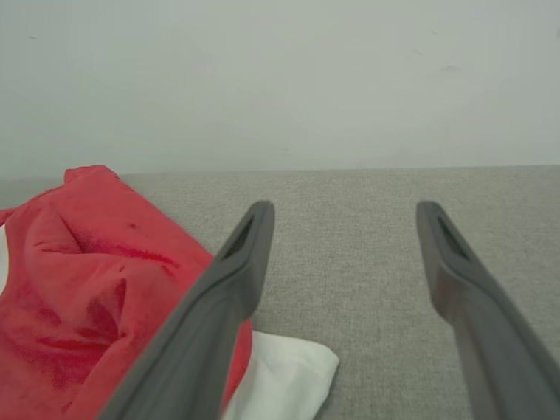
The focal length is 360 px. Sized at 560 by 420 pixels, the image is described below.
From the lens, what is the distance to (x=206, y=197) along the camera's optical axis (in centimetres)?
38.9

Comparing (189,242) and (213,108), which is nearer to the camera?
(189,242)

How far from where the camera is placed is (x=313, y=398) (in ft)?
0.59

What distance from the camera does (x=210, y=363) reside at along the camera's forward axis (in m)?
0.07

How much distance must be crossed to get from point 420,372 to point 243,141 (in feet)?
1.66

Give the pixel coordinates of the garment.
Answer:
(71, 283)

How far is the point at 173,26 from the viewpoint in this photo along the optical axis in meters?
0.55

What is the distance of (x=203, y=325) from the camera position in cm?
7.4

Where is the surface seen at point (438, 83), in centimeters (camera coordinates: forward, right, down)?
(50.4, 23.7, -19.2)

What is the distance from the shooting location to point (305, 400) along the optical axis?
0.18 m

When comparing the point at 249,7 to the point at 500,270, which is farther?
the point at 249,7

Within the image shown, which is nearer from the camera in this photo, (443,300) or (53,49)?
(443,300)

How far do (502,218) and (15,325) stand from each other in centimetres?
34.9

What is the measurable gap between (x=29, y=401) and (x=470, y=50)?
1.901ft

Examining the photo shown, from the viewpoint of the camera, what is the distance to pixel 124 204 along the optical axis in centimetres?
35.6

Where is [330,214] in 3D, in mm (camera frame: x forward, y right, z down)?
(323, 46, 4)

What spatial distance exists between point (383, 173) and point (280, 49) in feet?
0.88

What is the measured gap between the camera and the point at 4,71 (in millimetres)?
653

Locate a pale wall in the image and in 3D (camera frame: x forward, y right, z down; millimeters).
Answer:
(314, 40), at (513, 49, -248)
